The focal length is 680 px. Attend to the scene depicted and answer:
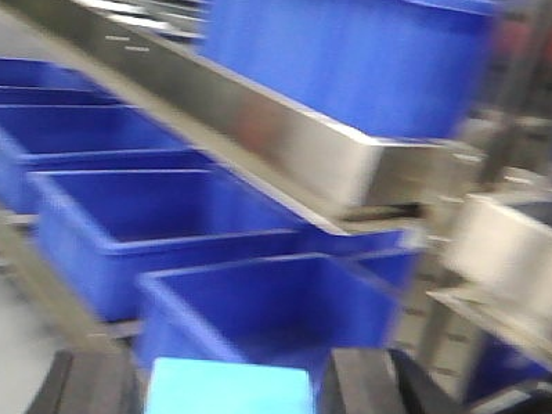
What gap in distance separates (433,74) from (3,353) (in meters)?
1.331

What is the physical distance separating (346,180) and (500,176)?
16.4 cm

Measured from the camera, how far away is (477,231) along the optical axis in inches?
26.59

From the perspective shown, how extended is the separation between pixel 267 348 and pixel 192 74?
58.0cm

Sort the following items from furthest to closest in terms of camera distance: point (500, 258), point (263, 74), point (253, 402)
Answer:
point (263, 74)
point (500, 258)
point (253, 402)

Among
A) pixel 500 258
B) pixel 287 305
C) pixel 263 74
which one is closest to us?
pixel 500 258

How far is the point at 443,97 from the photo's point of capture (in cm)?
74.9

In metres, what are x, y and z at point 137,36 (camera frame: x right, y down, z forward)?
(-0.191, -0.236, 0.944)

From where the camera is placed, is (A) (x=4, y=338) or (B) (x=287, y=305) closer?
(B) (x=287, y=305)

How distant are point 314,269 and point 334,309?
0.082 m

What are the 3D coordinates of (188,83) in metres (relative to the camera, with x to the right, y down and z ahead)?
(-0.111, -0.157, 0.872)

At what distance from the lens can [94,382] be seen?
10.0cm

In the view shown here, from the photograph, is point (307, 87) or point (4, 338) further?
point (4, 338)

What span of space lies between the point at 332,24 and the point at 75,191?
79.9 centimetres

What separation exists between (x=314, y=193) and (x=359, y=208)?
0.175 ft

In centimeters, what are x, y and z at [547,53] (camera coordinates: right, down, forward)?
(26.6, -15.2, 70.7)

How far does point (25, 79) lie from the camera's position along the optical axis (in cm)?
210.0

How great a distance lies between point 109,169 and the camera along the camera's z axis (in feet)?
4.742

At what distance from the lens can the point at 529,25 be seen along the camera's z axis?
2.286 feet

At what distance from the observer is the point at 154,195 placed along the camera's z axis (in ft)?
4.809

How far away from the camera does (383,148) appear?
28.25 inches

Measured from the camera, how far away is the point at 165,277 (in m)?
1.080

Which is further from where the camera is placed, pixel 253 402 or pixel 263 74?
pixel 263 74
